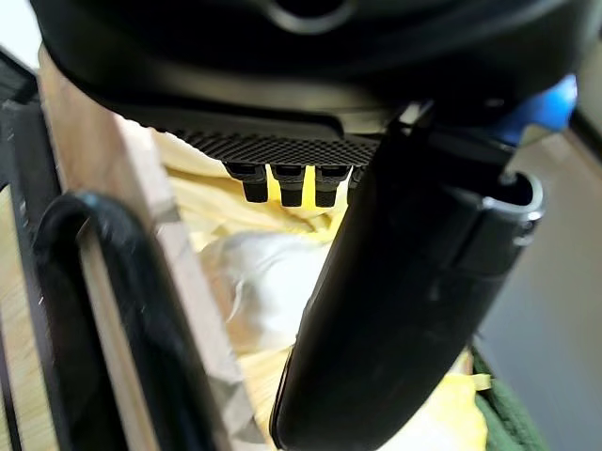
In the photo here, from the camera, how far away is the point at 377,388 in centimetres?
6.0

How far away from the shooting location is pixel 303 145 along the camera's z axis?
0.234ft

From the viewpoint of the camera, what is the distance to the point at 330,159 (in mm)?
80

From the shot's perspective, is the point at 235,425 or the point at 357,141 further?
the point at 235,425

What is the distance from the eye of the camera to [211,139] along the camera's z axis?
0.225ft

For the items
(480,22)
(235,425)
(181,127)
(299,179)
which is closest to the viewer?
(480,22)

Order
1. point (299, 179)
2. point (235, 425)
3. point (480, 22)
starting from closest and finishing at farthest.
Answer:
point (480, 22) → point (235, 425) → point (299, 179)

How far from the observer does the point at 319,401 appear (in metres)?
0.062

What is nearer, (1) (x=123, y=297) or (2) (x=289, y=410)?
(2) (x=289, y=410)

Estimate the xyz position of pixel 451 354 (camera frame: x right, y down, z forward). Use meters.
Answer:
(0.027, 0.023, 0.056)

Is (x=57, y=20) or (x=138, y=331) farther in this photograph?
(x=138, y=331)

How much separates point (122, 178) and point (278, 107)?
0.327 ft

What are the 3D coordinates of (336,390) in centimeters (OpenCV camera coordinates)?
(0.4, 3.2, 6.1)

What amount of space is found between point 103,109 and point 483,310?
0.167 metres

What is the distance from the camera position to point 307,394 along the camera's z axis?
62 mm

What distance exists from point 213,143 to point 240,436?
9.1cm

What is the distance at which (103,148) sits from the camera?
129 millimetres

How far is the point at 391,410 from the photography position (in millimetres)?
63

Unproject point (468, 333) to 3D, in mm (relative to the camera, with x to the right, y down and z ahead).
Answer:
(29, 18, 55)

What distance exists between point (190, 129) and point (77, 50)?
0.070ft

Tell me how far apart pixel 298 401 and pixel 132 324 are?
0.069 metres

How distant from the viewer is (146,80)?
0.049 m

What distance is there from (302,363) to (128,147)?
11.4 cm
